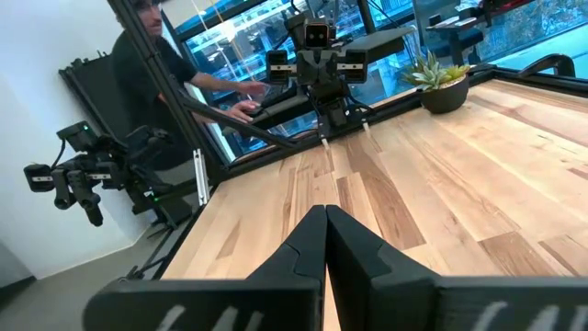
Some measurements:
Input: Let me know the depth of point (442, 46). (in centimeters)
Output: approx. 298.7 cm
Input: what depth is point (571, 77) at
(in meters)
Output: approx. 0.520 m
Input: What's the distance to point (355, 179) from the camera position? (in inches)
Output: approx. 20.7 in
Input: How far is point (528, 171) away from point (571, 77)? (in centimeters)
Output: approx. 29.6 cm
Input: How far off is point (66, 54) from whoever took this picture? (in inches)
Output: approx. 103.3 in
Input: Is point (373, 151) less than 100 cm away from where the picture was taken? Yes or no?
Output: yes
